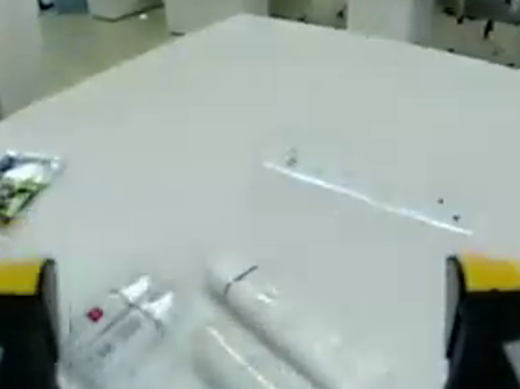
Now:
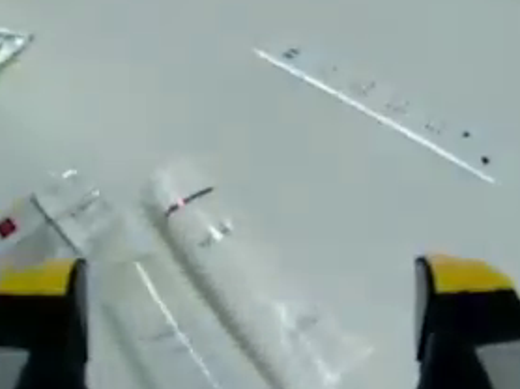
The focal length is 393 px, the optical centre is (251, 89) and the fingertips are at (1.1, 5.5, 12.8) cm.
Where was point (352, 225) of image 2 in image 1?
[365, 280]
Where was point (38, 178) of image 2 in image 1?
[110, 274]
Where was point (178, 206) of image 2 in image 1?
[232, 284]
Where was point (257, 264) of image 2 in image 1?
[299, 315]
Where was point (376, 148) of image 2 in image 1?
[373, 223]
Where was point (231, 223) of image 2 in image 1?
[275, 290]
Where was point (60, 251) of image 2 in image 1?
[145, 325]
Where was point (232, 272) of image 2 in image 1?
[283, 323]
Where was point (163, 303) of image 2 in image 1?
[233, 351]
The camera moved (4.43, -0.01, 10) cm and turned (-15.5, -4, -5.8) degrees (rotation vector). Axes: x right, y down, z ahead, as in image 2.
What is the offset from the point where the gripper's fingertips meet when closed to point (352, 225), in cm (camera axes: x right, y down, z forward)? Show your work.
In image 1: (365, 280)
Lens distortion: too large to triangulate
Depth by eye ≈ 26.5 cm
Right of the camera ≈ 7.3 cm
Down from the camera ≈ 9.8 cm
Offset = (right, down, depth) - fingertips = (7.3, 9.8, 26.5) - (1.1, 5.5, 12.8) = (6.2, 4.3, 13.7) cm
Is that point where the fingertips would close? no
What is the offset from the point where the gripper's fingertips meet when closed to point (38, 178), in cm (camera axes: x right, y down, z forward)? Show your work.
In image 1: (110, 274)
Lens distortion: significant, but it mostly cancels in the depth
Without the rotation = (110, 274) rotated by (15.5, 4, 5.8) degrees = (139, 142)
Shift in x = 139 - 38 = 101 px
Pixels from centre = 139 - 251 = -112 px
Depth = (focal length × move right - pixels from centre × move ahead) / shift = (393 × 4.43 - (-112) × 10) / 101 = (1740.99 - (-1120)) / 101 = 2860.99 / 101 = 28.3 cm
Right of the camera ≈ -17.5 cm
Down from the camera ≈ 7.4 cm
Offset = (right, down, depth) - fingertips = (-17.5, 7.4, 28.3) - (1.1, 5.5, 12.8) = (-18.6, 1.9, 15.5) cm
Is that point where the fingertips would close? no
